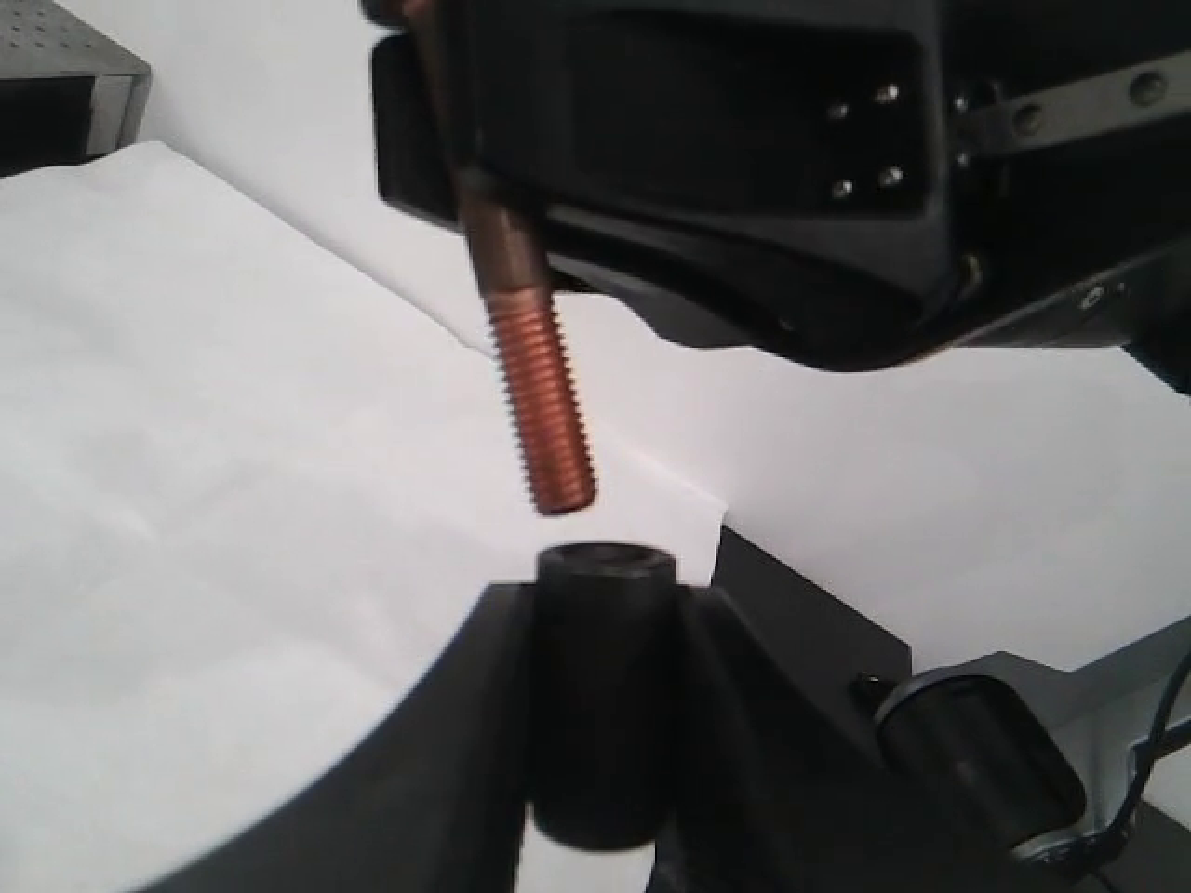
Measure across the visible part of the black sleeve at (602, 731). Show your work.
True span: about 3.4 cm
Endpoints: (600, 851), (607, 544)
Apparent span = sqrt((607 - 600)^2 + (851 - 544)^2) = 307 px
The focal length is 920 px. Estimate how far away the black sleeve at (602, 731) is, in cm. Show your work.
Distance = focal length * true span / apparent span = 920 * 3.4 / 307 = 10.2 cm
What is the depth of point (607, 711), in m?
0.102
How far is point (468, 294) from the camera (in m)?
0.741
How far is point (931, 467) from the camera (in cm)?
67.2
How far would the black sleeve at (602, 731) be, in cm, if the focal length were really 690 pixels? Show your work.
Distance = focal length * true span / apparent span = 690 * 3.4 / 307 = 7.6 cm
